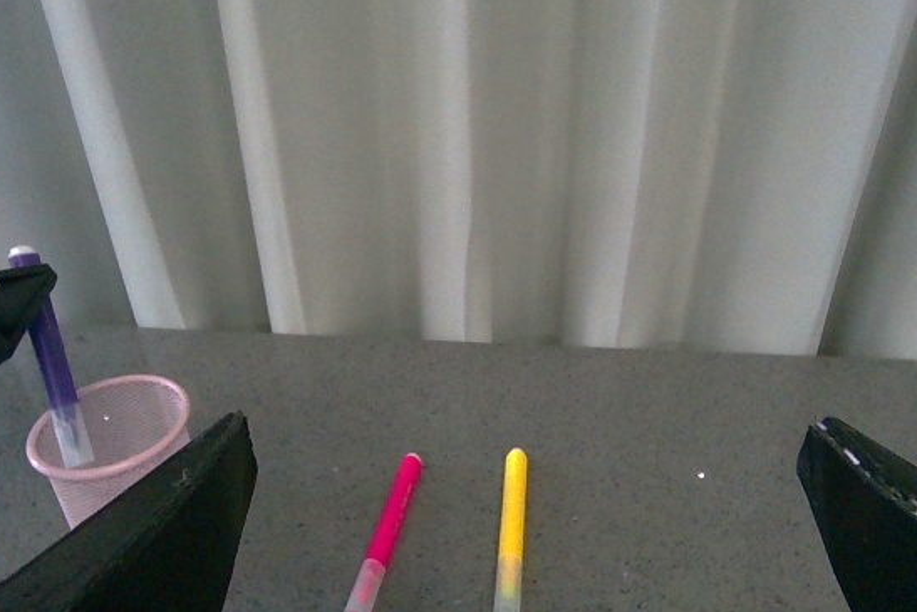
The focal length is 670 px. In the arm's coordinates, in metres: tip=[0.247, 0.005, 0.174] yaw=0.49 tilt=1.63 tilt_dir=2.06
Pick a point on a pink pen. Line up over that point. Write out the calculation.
Pink pen: pixel (378, 559)
Spot straight below the gripper: below the image
Gap right in the image ≈ -0.067 m
Gap up in the image ≈ 0.214 m
Image right, in the arm's axes = (cos(yaw), sin(yaw)) = (cos(0.49), sin(0.49)) = (0.882, 0.471)
Image up, in the arm's axes = (-sin(yaw), cos(yaw)) = (-0.471, 0.882)
Move = gap right × image right + gap up × image up = -0.067 × (0.882, 0.471) + 0.214 × (-0.471, 0.882) = (-0.160, 0.157) m
New position = tip + move = (0.247, 0.005) + (-0.160, 0.157) = (0.087, 0.162) m
Length of the move = √((-0.160)² + 0.157²) = 0.224 m
Lined up before moving (within 0.02 m)? 0.224 ≥ 0.02, so no
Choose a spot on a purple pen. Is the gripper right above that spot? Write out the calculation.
Purple pen: pixel (61, 388)
Spot straight below the gripper: below the image
Gap right in the image ≈ -0.244 m
Gap up in the image ≈ 0.237 m
Image right, in the arm's axes = (cos(yaw), sin(yaw)) = (cos(0.49), sin(0.49)) = (0.882, 0.471)
Image up, in the arm's axes = (-sin(yaw), cos(yaw)) = (-0.471, 0.882)
Move = gap right × image right + gap up × image up = -0.244 × (0.882, 0.471) + 0.237 × (-0.471, 0.882) = (-0.327, 0.094) m
New position = tip + move = (0.247, 0.005) + (-0.327, 0.094) = (-0.080, 0.099) m
Length of the move = √((-0.327)² + 0.094²) = 0.340 m
Lined up (within 0.02 m)? 0.340 ≥ 0.02, so no
